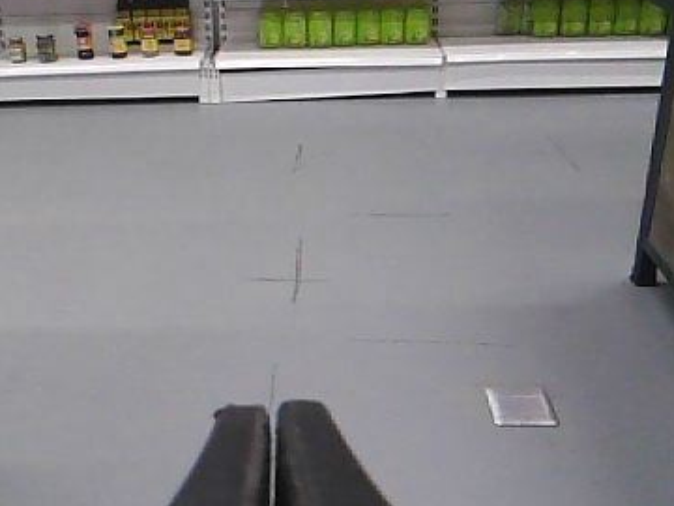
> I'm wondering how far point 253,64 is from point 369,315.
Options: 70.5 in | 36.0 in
70.5 in
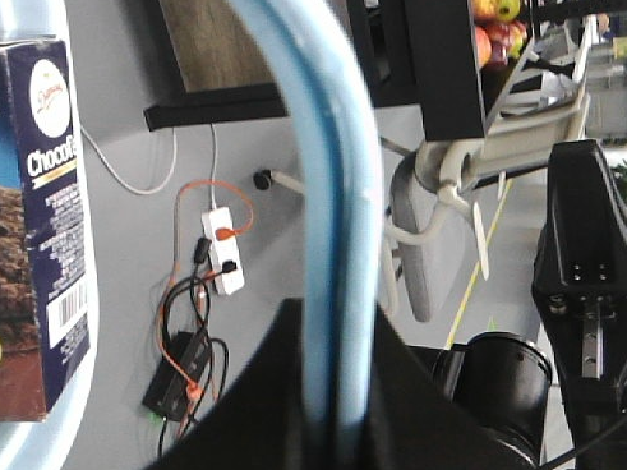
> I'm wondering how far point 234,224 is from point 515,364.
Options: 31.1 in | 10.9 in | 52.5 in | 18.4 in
52.5 in
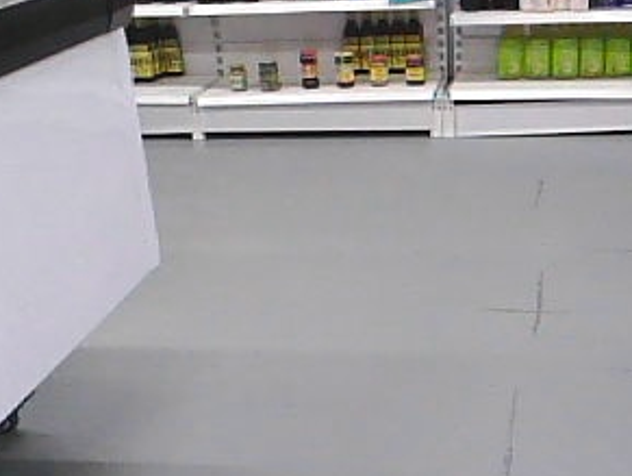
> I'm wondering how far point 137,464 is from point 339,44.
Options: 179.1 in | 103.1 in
103.1 in
